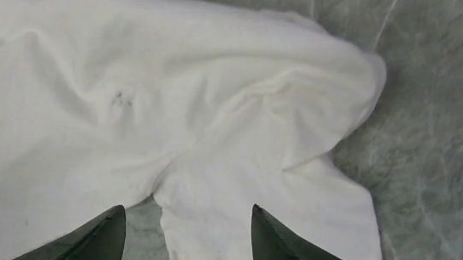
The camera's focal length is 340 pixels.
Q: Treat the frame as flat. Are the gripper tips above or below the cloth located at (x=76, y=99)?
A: below
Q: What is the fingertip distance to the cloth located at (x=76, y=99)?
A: roughly 27 cm
